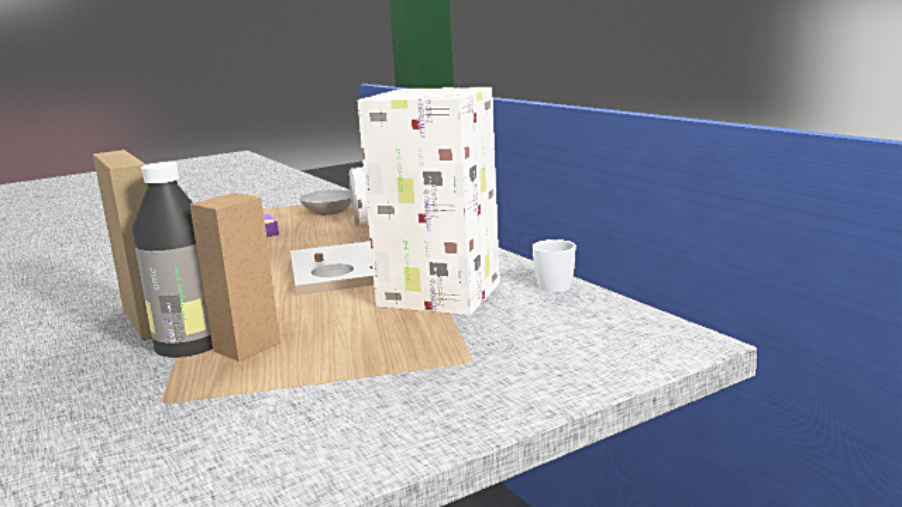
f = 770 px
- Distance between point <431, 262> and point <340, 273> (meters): 0.178
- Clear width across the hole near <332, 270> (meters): 0.050
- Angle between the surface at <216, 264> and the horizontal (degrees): 90
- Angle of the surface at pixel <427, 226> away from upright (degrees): 0
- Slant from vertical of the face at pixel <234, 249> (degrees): 0
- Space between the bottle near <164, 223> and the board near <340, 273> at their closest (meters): 0.113
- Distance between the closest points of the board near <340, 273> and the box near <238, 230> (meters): 0.110
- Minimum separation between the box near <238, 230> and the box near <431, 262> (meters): 0.118
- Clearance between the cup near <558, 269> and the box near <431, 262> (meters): 0.039
